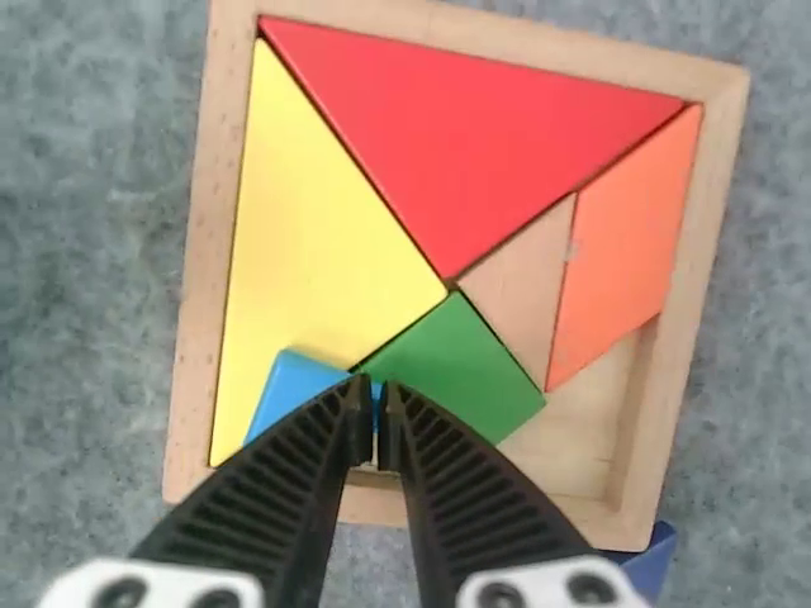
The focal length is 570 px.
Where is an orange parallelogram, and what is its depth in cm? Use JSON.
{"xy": [621, 253], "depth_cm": 13.9}
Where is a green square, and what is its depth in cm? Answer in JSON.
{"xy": [456, 361], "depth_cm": 13.9}
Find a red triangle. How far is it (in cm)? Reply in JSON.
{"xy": [469, 152], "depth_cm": 13.3}
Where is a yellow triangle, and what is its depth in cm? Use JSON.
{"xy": [304, 266], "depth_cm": 13.4}
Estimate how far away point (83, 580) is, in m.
0.07
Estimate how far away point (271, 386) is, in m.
0.13
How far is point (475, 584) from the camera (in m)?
0.07
